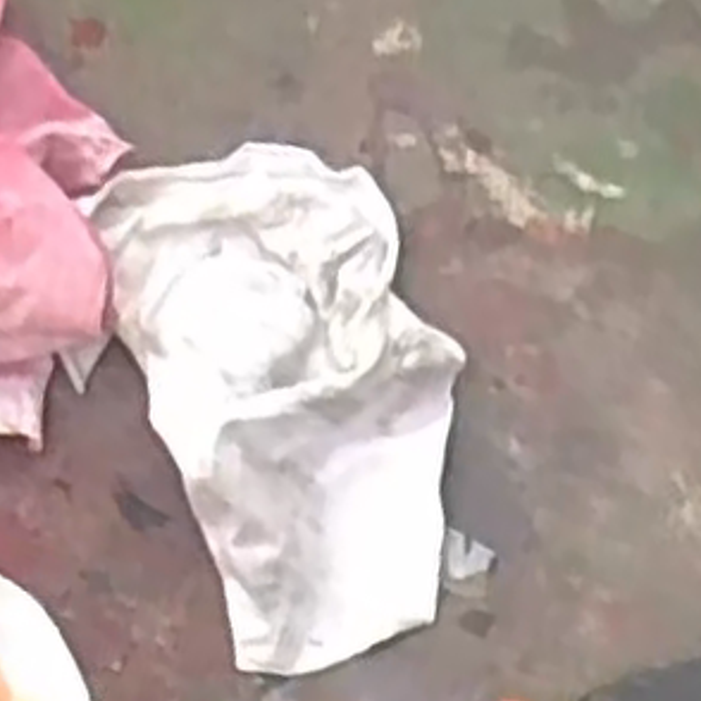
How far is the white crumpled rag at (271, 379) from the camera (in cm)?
56.3
